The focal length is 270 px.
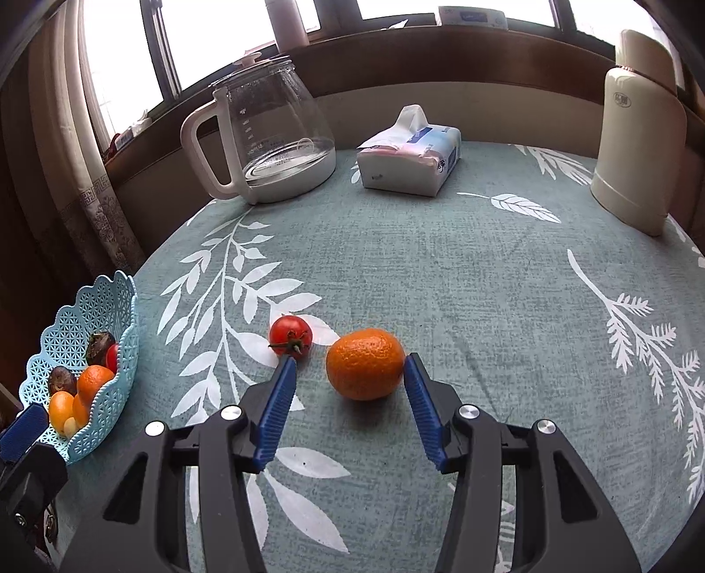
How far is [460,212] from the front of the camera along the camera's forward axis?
22.8 centimetres

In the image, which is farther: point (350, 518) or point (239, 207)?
point (239, 207)

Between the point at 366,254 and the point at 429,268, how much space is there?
51 millimetres

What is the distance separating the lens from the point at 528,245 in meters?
0.180

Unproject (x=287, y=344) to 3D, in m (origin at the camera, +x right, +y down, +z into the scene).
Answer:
(-0.036, 0.031, 0.151)

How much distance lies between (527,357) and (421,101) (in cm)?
46.0

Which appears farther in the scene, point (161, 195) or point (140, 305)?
point (161, 195)

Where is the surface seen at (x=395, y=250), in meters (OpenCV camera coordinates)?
(0.035, -0.031, 0.208)

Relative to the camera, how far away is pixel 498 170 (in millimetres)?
283

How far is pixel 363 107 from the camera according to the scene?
0.421 m

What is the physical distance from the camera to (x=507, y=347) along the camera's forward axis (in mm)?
136

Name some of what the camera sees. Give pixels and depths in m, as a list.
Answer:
- kettle (273, 146): 0.309 m
- tissue pack (409, 162): 0.249 m
- worktop (440, 273): 0.183 m

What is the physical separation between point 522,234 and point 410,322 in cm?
12.9

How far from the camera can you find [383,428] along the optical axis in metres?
0.124

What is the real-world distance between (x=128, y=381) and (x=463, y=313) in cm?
23.8

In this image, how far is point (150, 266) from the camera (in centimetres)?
28.2

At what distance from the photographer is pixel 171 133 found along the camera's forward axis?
0.497 m

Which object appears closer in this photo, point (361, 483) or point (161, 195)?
point (361, 483)
